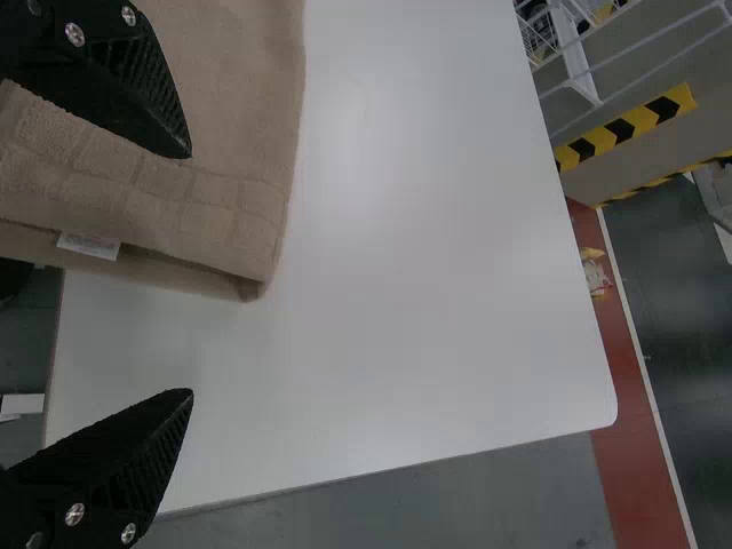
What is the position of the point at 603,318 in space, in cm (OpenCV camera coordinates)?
(133.5, 27.0, 257.8)

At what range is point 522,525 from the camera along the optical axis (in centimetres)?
158.1

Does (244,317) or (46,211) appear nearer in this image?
(46,211)

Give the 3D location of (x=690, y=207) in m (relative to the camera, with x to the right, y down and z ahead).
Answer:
(3.539, -0.715, 4.950)

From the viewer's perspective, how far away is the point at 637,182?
2646 mm

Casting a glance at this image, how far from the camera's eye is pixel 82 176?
23.5 centimetres

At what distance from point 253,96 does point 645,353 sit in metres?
3.194

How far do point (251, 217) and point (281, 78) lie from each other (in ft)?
0.417

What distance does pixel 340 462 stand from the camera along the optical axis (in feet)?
0.941

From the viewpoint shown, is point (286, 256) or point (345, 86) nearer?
point (286, 256)

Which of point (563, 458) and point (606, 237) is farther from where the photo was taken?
point (606, 237)

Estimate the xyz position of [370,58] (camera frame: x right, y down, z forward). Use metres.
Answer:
(-0.001, -0.216, 0.455)

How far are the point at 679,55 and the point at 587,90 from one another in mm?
369

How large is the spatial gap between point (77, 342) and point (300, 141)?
0.214 metres

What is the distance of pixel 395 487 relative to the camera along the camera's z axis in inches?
50.53

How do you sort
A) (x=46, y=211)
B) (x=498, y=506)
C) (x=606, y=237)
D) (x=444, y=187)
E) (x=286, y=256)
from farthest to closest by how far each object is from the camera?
(x=606, y=237), (x=498, y=506), (x=444, y=187), (x=286, y=256), (x=46, y=211)

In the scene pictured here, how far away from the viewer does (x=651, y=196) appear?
406.8 cm

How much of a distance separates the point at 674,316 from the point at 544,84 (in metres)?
2.272

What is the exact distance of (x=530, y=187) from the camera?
59.0 cm

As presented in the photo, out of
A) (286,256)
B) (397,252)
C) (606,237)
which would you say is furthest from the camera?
(606,237)

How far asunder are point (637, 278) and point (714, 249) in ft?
9.021

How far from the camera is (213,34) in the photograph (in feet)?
1.032

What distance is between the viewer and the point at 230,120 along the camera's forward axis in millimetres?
303
